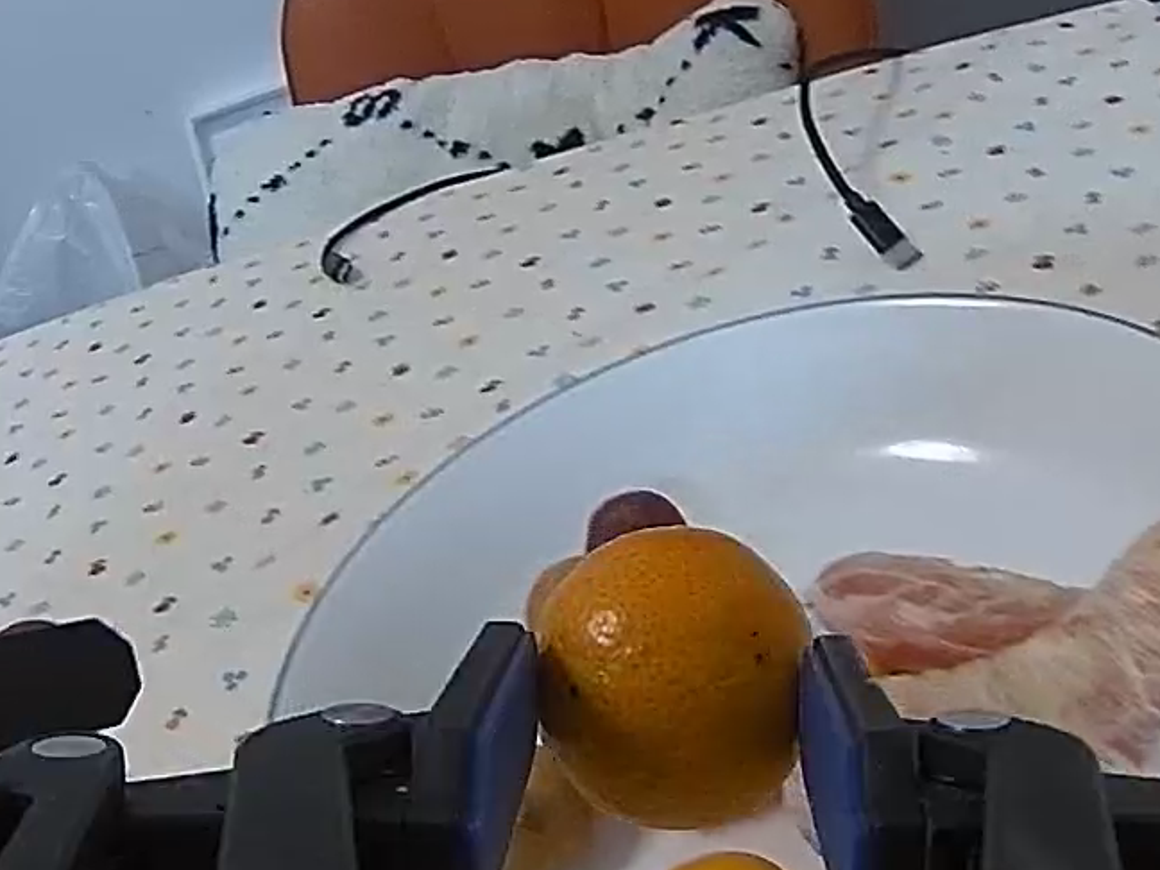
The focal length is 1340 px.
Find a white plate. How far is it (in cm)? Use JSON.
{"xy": [981, 428], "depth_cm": 30.2}
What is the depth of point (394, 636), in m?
0.285
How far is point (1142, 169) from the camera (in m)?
0.434
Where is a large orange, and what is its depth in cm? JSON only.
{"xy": [673, 639], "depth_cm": 13.6}
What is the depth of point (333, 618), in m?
0.280
